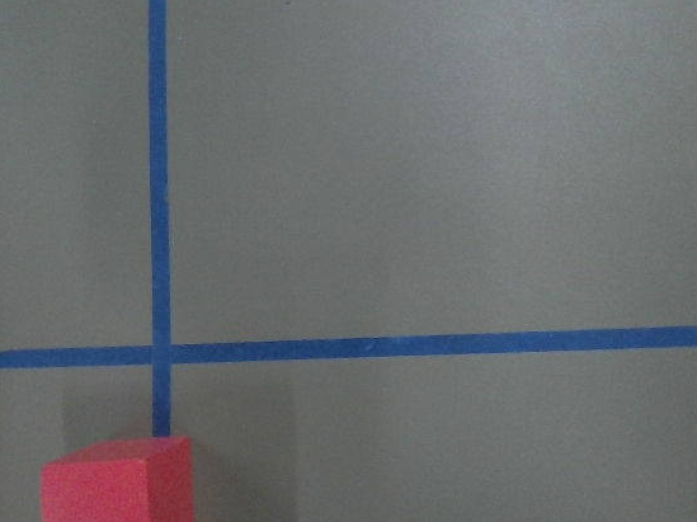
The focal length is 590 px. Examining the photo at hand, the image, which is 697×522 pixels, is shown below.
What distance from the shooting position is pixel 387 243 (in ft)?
0.991

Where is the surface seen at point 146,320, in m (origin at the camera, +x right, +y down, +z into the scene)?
(-0.108, 0.032, 0.311)

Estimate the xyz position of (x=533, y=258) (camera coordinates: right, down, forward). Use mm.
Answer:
(92, -1, 294)

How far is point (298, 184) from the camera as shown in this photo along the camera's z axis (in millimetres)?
310

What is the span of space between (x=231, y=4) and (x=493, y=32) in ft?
0.468

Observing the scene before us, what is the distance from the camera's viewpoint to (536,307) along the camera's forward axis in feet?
0.956

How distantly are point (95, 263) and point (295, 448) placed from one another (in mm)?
146

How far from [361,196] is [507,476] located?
0.157m

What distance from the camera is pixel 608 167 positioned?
294mm

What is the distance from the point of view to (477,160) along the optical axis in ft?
0.987

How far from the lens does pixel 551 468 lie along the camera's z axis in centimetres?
28.4

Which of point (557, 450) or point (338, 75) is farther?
point (338, 75)

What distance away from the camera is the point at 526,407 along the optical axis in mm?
288

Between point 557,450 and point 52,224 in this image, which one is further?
point 52,224

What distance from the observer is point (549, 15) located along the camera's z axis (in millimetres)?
304

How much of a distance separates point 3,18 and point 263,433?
28.1 cm

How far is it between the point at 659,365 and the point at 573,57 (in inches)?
6.25

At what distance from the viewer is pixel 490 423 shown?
289 mm

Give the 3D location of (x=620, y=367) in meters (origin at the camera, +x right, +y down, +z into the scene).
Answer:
(0.131, 0.052, 0.285)

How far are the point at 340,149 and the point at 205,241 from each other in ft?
0.287

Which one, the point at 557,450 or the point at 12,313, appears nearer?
the point at 557,450
